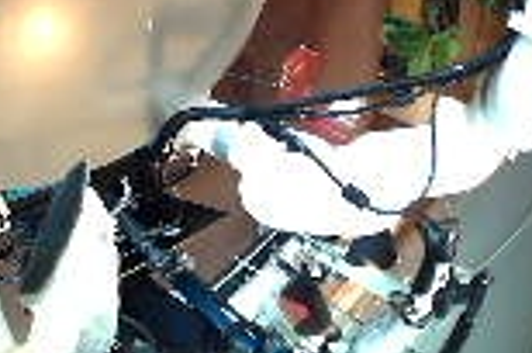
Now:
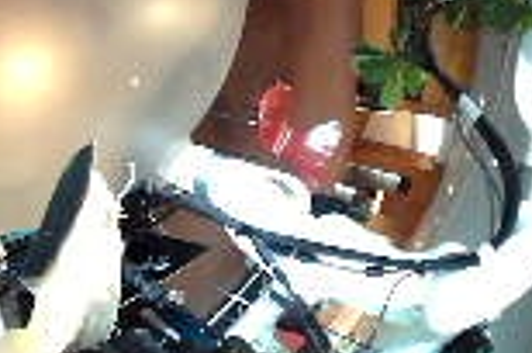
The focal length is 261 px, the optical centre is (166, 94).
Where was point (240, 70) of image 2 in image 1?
[263, 34]
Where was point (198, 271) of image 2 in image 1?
[210, 234]
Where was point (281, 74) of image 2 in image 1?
[307, 42]
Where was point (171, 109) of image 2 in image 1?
[193, 66]
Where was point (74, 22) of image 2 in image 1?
out of view
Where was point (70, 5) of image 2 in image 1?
out of view
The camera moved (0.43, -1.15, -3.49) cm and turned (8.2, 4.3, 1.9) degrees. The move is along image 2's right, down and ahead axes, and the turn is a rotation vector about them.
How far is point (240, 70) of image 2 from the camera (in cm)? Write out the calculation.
Same point in image 1: (263, 34)
Lens distortion: small
Corrected for the turn = (263, 34) rotated by (-8.2, -4.3, -1.9) degrees = (238, 71)
Shift in x = 238 − 240 = -2 px, too small to triangulate
Depth ≈ 189.9 cm
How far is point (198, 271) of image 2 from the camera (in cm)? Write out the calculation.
Same point in image 1: (210, 234)
Lens distortion: too large to triangulate
Depth ≈ 209.7 cm
